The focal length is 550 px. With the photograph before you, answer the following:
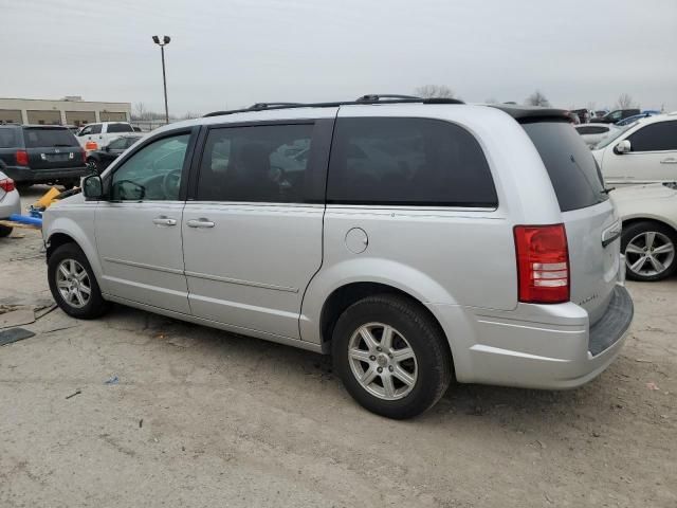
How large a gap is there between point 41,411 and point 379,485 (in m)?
2.18

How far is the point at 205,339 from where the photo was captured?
4.60m

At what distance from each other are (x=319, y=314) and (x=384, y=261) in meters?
0.61

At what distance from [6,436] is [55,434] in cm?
27

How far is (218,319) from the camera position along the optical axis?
398 cm

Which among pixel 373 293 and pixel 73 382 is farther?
pixel 73 382

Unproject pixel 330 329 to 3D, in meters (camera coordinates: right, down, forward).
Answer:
(-0.05, 0.48, 3.52)

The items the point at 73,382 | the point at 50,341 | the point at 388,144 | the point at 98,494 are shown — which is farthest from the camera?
the point at 50,341

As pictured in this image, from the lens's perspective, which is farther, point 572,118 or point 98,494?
point 572,118

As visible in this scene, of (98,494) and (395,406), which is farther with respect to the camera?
(395,406)

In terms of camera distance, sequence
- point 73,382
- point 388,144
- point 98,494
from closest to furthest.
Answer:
1. point 98,494
2. point 388,144
3. point 73,382

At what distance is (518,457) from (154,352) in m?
2.80

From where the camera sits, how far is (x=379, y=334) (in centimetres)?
327

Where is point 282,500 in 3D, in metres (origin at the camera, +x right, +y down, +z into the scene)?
(-0.26, 1.17, 2.60)

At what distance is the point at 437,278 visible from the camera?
9.47 ft

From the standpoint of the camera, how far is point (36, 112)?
77438 mm

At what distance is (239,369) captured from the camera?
13.1 feet

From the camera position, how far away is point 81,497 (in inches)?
103

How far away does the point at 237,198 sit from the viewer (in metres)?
3.72

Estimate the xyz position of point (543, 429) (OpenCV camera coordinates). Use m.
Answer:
(1.19, 1.02, 3.19)

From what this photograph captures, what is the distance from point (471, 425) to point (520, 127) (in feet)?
5.66

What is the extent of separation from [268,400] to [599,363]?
198 cm

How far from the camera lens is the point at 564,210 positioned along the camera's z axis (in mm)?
2791
